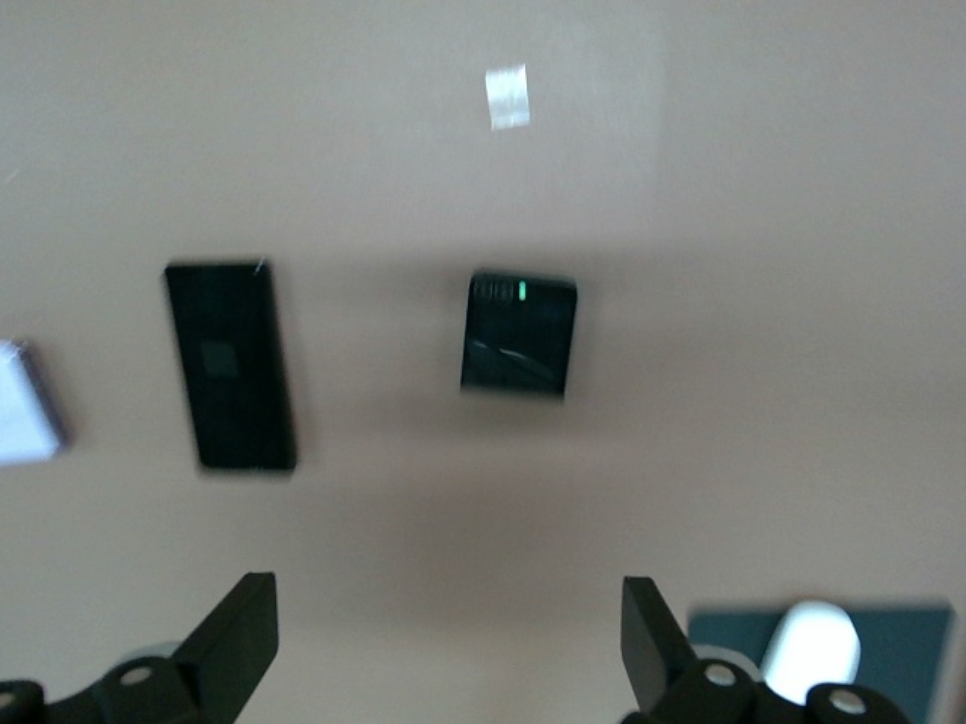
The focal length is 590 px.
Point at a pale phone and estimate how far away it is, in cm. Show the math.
Position in the image: (26, 403)
Endpoints: (33, 362), (33, 462)
Apparent span = 462 - 362 = 100 px
True span ~ 7.4 cm
Depth = focal length * true span / apparent span = 590 * 7.4 / 100 = 43.7 cm
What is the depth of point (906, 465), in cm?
42.1
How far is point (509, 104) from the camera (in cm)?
35.1
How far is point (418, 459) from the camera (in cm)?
43.1
